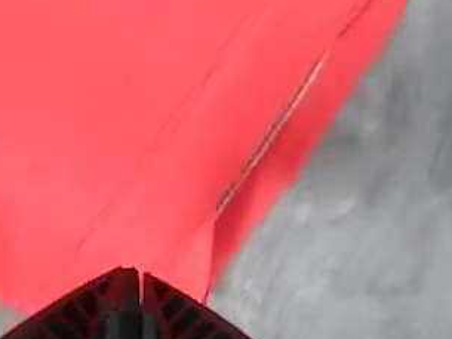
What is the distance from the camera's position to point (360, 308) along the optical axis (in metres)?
0.186

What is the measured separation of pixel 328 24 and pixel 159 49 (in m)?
0.037

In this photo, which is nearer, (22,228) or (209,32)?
(209,32)

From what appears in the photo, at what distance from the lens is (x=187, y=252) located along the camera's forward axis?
0.177 metres

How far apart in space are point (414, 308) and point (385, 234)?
0.087 feet

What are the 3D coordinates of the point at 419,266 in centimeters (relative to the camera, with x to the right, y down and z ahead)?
(5.1, 2.5, 17.9)

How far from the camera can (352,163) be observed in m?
0.164

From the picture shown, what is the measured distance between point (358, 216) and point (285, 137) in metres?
0.030

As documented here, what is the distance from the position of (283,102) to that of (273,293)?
0.187 feet

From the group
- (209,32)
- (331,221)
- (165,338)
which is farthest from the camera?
(331,221)

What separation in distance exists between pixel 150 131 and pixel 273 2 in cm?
4.2

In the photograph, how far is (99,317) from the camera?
11.4 cm

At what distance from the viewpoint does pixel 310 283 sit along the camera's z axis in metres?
0.182

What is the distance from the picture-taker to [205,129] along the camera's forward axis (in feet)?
0.523

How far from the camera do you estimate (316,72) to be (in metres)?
0.151

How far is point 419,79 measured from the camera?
0.506 ft

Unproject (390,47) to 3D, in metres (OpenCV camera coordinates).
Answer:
(0.036, -0.027, 0.151)

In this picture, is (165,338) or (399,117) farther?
(399,117)

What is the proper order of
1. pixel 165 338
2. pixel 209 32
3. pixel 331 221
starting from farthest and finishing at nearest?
pixel 331 221 > pixel 209 32 > pixel 165 338

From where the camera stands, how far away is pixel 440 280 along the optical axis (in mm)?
181

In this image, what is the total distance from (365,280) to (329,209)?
0.082 feet

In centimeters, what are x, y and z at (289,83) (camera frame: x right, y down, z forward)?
(1.4, -2.0, 15.4)

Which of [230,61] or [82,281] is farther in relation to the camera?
[82,281]
